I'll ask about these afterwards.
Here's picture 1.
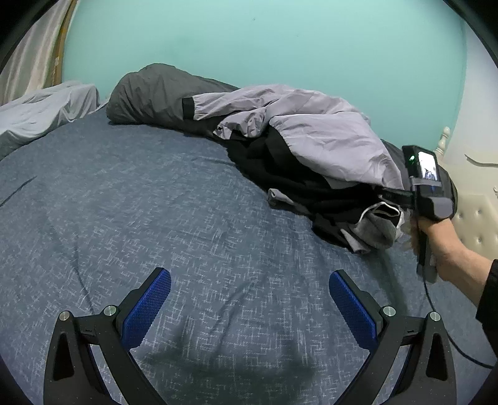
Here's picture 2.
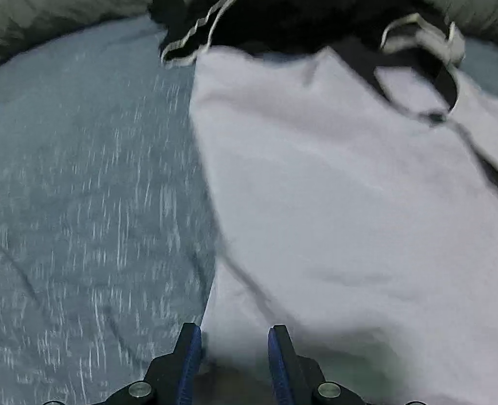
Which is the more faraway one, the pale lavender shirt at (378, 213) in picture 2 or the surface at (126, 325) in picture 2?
the pale lavender shirt at (378, 213) in picture 2
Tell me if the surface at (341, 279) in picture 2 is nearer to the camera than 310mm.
yes
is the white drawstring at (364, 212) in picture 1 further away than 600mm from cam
no
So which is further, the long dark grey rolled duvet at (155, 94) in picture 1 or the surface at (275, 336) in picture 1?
the long dark grey rolled duvet at (155, 94) in picture 1
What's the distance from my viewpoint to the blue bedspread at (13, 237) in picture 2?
166mm
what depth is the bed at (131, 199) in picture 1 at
291mm
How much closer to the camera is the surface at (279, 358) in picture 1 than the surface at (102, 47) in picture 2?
239mm
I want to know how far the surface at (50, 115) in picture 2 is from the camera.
274mm
